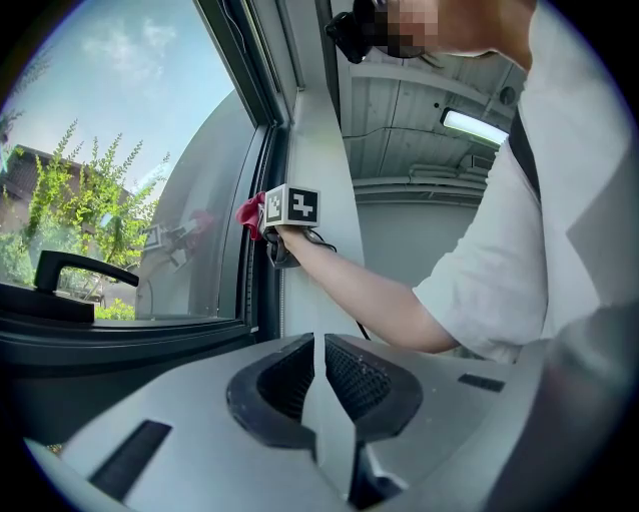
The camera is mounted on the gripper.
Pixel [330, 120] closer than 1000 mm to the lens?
yes
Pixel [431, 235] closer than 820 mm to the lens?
no
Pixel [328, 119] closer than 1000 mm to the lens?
yes
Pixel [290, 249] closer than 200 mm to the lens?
no
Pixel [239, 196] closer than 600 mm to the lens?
yes
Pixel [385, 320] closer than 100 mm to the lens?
no
